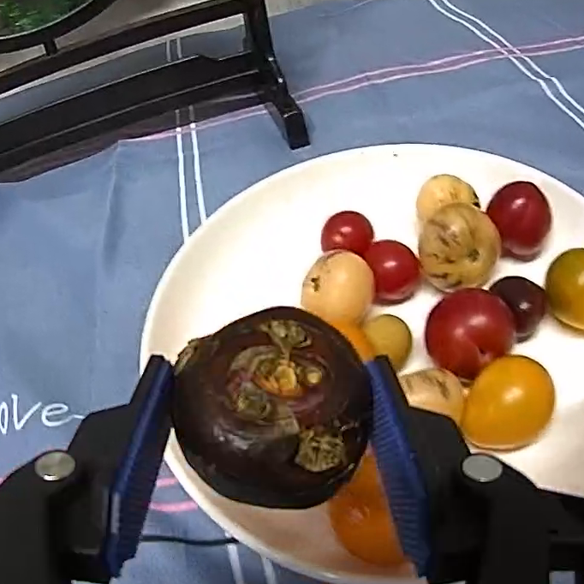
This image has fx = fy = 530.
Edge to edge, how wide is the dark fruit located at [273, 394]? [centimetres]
4.2 centimetres
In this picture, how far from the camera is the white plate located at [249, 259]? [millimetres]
300 millimetres
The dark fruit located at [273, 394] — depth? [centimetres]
10.2 centimetres
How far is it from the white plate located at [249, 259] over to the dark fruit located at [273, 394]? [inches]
7.8 inches
